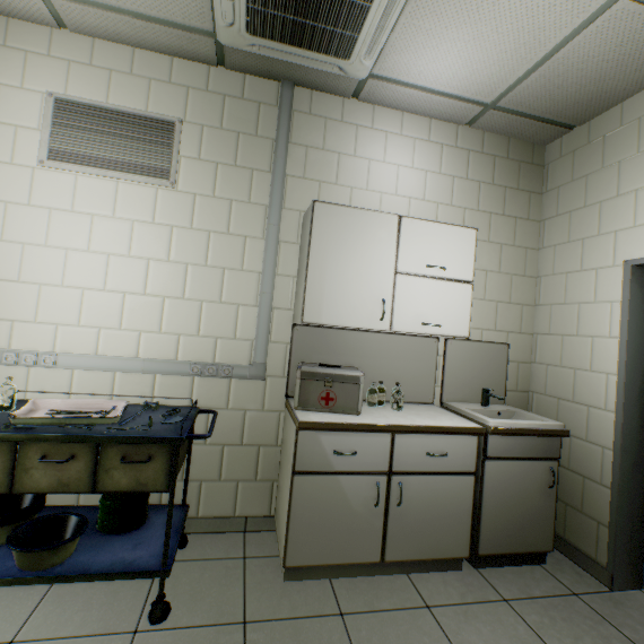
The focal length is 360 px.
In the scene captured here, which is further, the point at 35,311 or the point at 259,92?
the point at 259,92

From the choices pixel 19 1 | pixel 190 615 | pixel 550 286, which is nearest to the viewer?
pixel 190 615

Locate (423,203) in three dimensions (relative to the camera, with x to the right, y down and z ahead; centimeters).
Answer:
(83, -97, 291)

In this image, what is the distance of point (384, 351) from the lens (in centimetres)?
285

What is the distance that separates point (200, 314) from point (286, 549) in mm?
1568

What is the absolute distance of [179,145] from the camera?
250 cm

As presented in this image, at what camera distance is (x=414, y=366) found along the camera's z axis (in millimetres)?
2904

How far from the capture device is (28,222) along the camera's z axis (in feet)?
7.65

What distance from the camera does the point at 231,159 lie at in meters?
2.59

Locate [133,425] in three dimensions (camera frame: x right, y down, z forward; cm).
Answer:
(-97, 53, 191)

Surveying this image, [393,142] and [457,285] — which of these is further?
[393,142]

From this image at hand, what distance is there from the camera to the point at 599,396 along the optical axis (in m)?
2.52

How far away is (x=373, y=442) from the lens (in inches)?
87.8

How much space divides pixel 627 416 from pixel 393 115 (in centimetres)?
273

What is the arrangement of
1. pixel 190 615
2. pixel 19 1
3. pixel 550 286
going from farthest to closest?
pixel 550 286, pixel 19 1, pixel 190 615

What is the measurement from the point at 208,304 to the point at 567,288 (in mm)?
2767

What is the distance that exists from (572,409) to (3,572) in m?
3.50

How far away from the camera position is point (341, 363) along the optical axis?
9.11 ft

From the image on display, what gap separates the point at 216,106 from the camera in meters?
2.56

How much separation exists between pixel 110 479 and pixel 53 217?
172cm

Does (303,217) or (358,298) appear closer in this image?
(358,298)

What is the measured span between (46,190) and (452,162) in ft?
9.80

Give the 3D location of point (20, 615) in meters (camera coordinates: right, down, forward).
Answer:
(-1.43, 1.39, 1.79)
